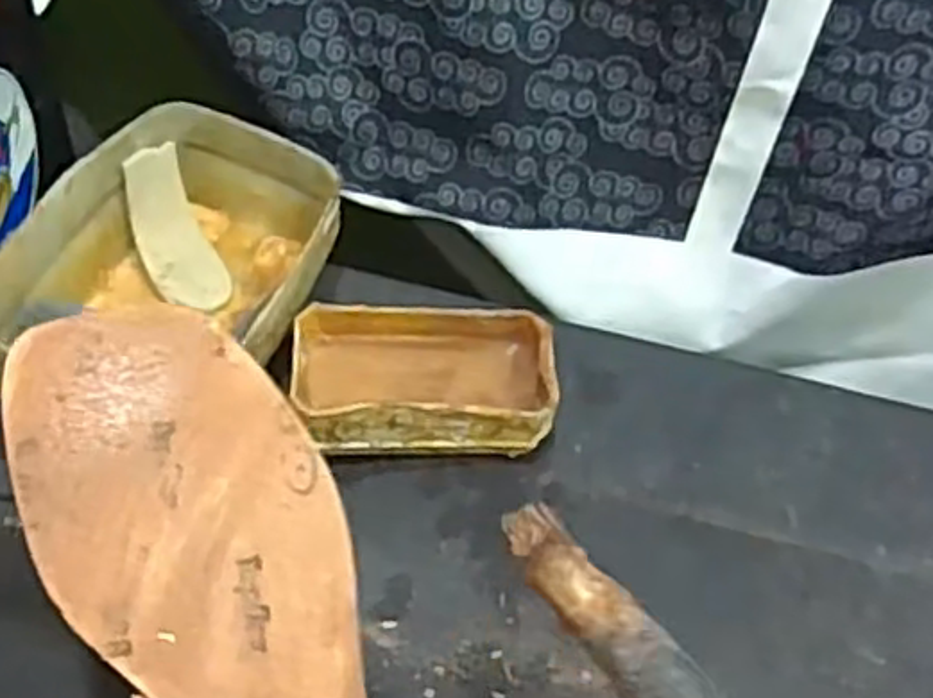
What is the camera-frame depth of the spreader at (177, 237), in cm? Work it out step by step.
Edges: (138, 149), (208, 312)
Actual span parallel to the image plane: about 9.3 cm
Apparent span = sqrt((208 - 138)^2 + (312 - 149)^2) = 177 px
Focal length: about 1120 px
Distance = focal length * actual span / apparent span = 1120 * 9.3 / 177 = 58.8 cm
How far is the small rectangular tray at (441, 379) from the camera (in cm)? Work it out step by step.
Edges: (289, 379), (560, 389)
Actual span parallel to the image plane: about 13.4 cm
Apparent span = sqrt((560 - 289)^2 + (389 - 379)^2) = 271 px
Distance = focal length * actual span / apparent span = 1120 * 13.4 / 271 = 55.4 cm
